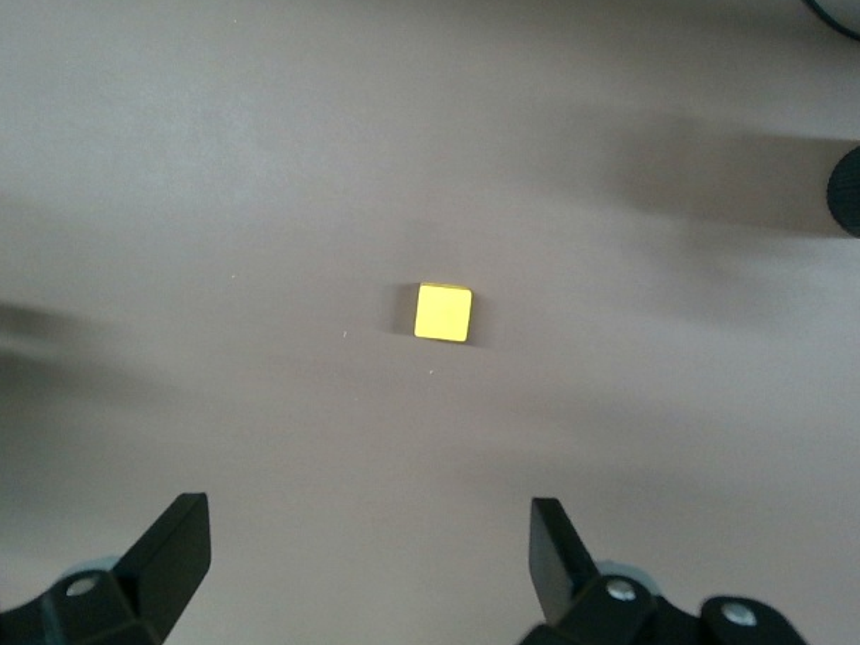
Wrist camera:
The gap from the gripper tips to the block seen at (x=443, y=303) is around 0.36 m.
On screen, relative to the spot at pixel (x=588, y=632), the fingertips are higher.
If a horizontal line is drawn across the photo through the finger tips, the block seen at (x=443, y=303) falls above it.
